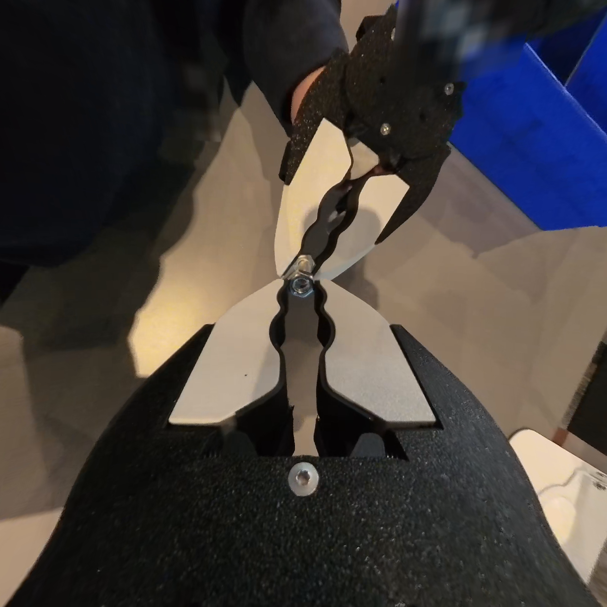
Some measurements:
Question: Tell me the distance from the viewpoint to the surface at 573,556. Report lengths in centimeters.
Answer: 34 centimeters

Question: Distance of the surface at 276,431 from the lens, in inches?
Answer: 10 inches

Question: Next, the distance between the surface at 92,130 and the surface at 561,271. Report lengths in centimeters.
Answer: 47 centimeters

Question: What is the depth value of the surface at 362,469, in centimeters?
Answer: 5 centimeters

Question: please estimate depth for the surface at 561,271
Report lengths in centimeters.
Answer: 32 centimeters

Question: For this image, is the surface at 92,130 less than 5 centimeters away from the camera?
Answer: no

